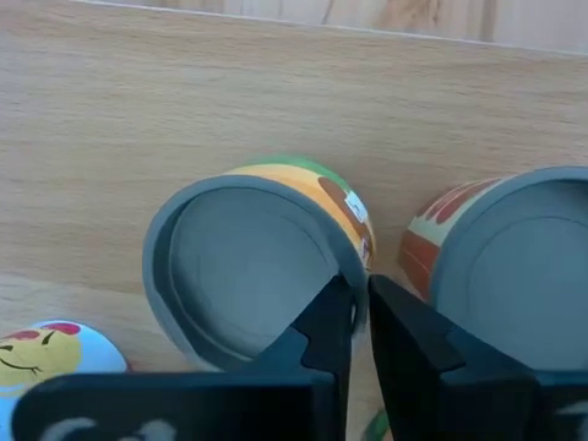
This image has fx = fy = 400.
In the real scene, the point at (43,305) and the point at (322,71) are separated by 13.9 centimeters, point to point.
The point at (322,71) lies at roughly 14.0 centimeters from the camera.
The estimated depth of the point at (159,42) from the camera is 14.9 centimeters.
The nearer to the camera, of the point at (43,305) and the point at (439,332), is the point at (439,332).
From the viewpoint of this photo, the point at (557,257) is 8.0 centimeters away.
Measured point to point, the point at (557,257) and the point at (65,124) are 16.8 centimeters apart.
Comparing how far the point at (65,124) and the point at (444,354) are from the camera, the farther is the point at (65,124).
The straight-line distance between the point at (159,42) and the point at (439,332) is 13.9 centimeters.
